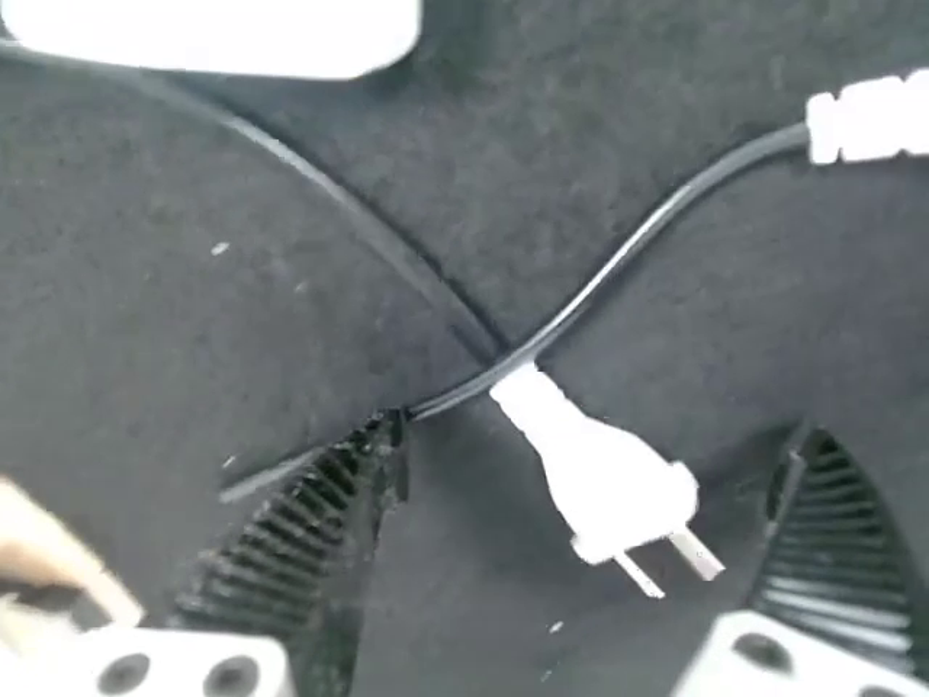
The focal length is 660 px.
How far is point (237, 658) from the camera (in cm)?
7.1
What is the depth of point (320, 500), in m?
0.10
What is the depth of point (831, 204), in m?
0.10
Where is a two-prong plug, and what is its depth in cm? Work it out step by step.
Position in the image: (617, 501)
Edge pixels: (554, 505), (656, 451)
Span in pixels = sqrt((656 - 554)^2 + (505 - 451)^2) = 115 px
Actual span ≈ 2.2 cm
Distance = focal length * actual span / span in pixels = 660 * 2.2 / 115 = 12.6 cm
